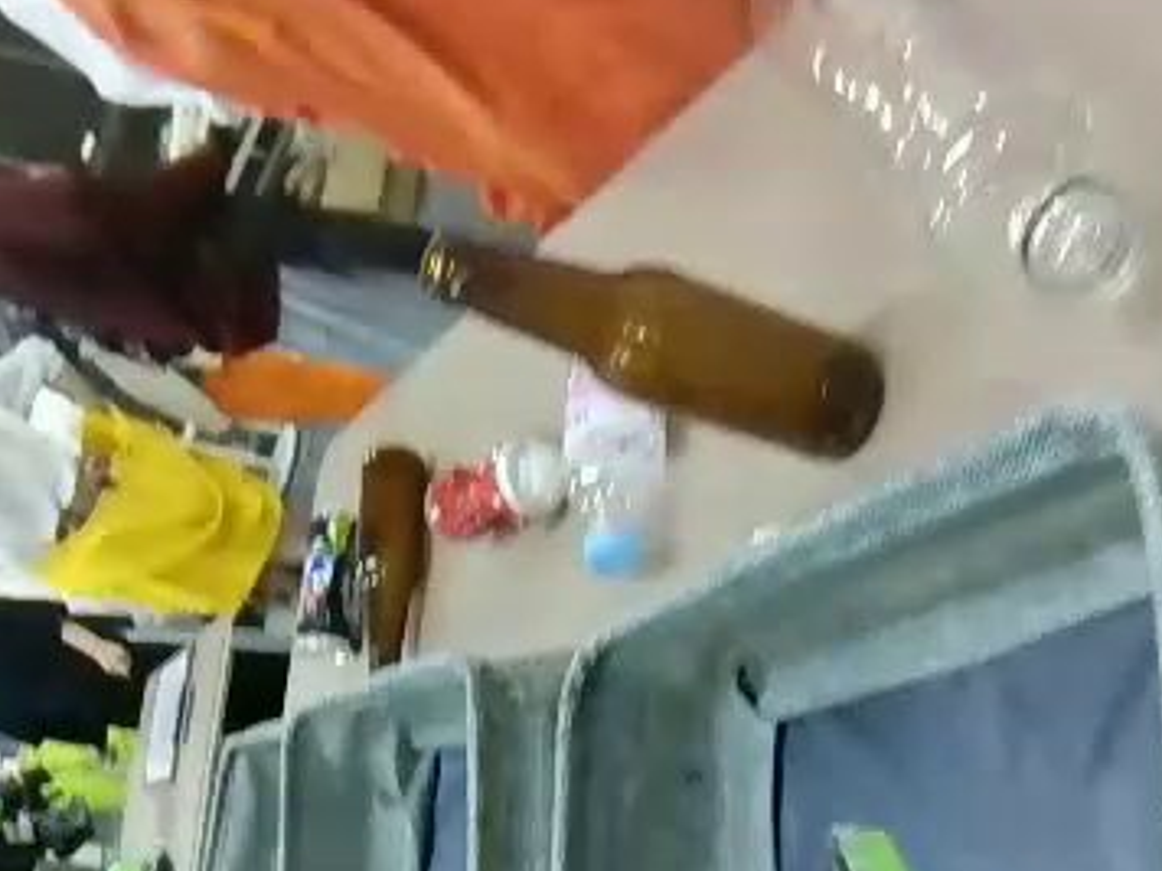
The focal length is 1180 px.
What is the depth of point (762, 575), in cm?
39.6
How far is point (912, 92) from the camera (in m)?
0.47
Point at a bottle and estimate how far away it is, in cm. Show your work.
Position in the image: (674, 340)
Endpoints: (630, 393), (675, 274)
Size in pixels = sqrt((675 - 630)^2 + (393 - 274)^2) = 127 px
Real size: about 4.9 cm
Distance = focal length * real size / size in pixels = 1180 * 4.9 / 127 = 45.5 cm
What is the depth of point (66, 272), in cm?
201.6
